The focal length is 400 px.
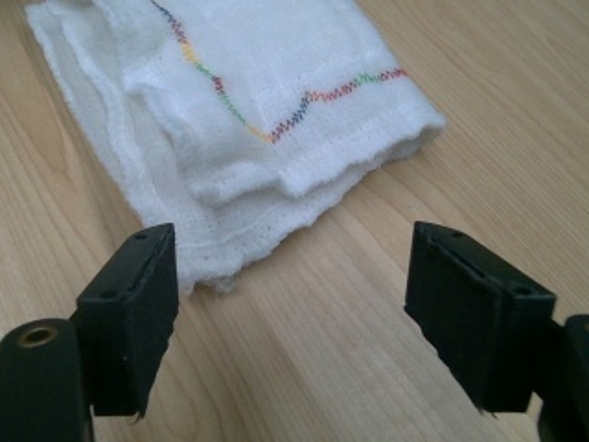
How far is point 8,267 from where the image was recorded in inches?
4.99

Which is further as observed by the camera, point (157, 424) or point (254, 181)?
point (254, 181)

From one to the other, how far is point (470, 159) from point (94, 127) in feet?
0.568

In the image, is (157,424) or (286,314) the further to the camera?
(286,314)

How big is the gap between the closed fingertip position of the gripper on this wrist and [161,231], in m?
0.037

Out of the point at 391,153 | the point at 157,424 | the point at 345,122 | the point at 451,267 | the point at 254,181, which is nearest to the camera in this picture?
the point at 451,267

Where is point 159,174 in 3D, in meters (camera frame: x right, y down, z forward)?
(-0.049, -0.017, 0.141)

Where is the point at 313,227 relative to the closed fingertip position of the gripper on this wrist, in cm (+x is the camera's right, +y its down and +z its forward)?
(0.9, -0.4, 5.2)

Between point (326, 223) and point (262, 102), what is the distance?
0.055 m

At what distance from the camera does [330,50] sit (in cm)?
17.1

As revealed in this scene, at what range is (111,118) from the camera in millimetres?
145

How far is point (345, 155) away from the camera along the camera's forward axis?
157mm

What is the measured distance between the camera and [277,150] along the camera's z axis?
0.492 feet

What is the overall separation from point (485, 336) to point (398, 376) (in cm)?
8.1

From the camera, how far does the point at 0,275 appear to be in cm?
12.5

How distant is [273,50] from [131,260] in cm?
11.9

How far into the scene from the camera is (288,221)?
0.150 m

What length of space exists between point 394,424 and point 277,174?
0.096 metres

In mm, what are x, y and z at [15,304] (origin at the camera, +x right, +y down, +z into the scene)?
(-91, 27, 123)

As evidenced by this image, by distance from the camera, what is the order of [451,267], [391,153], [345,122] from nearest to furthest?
[451,267], [345,122], [391,153]

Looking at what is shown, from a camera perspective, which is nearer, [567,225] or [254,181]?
[254,181]

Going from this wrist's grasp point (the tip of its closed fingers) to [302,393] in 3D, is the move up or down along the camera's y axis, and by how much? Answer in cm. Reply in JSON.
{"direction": "down", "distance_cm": 5.2}

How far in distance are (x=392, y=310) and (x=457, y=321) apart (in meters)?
0.077

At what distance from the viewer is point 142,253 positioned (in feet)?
0.259

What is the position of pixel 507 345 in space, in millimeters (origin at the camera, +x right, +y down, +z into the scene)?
(36, 21, 71)

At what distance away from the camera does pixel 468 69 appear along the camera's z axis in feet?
0.776

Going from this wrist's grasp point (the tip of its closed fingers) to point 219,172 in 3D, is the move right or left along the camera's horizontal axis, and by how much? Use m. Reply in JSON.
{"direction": "left", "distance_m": 0.025}
